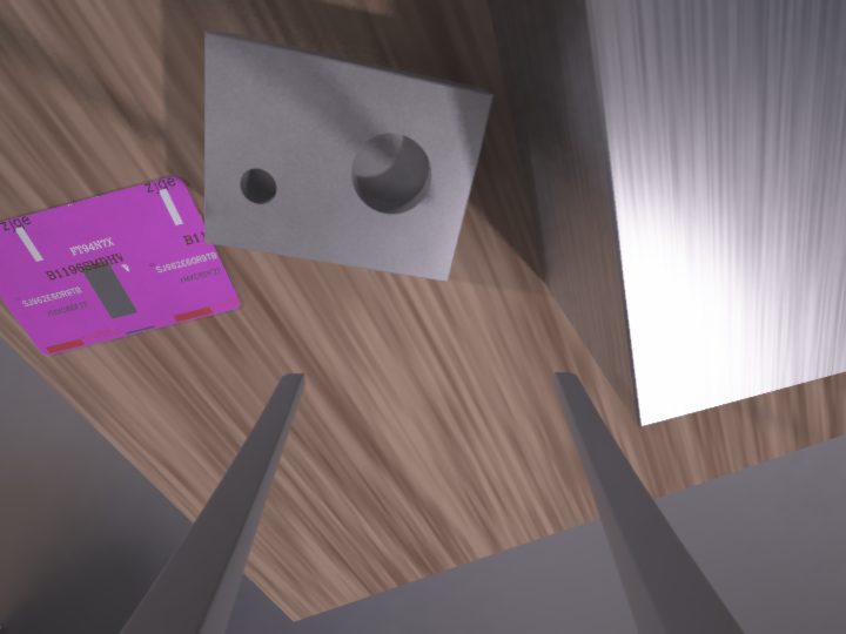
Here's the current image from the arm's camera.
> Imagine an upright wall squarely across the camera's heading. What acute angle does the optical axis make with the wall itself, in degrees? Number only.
29
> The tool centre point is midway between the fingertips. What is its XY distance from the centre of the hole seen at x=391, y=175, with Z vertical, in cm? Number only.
4
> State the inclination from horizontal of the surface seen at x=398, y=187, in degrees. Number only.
0
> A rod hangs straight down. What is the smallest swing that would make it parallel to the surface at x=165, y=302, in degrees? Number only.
90
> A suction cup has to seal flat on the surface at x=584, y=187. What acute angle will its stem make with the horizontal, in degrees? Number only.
0
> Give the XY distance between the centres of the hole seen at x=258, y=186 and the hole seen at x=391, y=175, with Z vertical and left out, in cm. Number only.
4
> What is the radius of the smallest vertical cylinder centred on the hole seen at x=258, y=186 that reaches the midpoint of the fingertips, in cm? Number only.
6
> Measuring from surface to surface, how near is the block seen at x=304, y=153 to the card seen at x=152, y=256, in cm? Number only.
1
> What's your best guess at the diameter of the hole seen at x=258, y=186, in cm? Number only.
1
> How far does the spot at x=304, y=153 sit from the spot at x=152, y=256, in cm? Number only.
8
